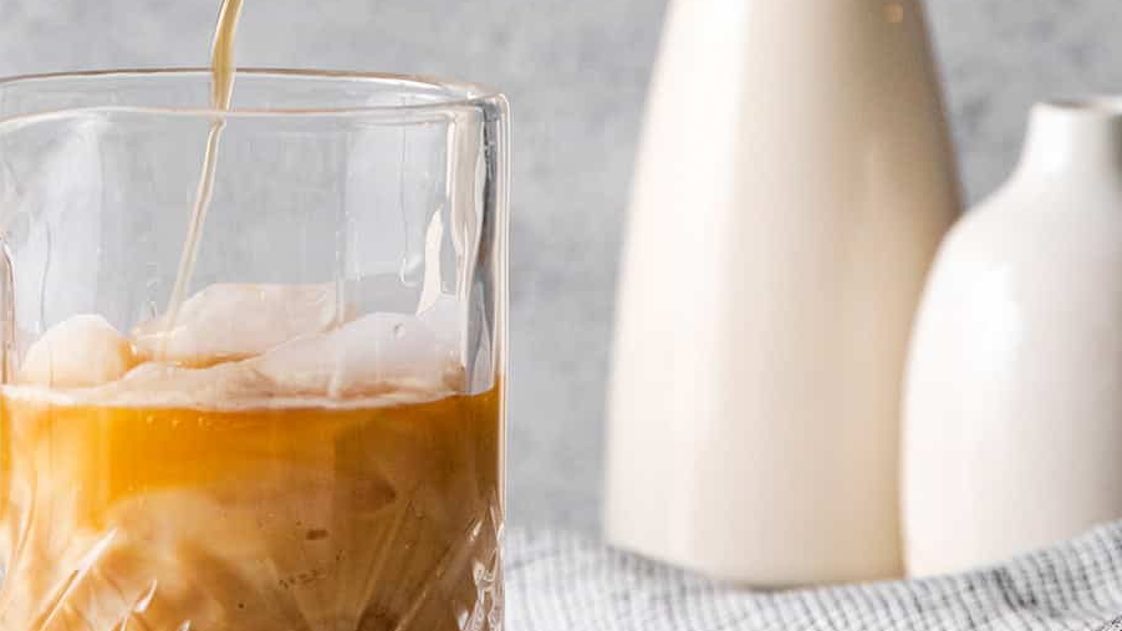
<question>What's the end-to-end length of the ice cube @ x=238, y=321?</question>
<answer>3.6 cm</answer>
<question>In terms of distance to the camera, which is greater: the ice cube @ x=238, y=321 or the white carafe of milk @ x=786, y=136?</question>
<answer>the white carafe of milk</answer>
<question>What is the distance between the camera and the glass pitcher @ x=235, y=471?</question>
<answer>73.7 cm</answer>
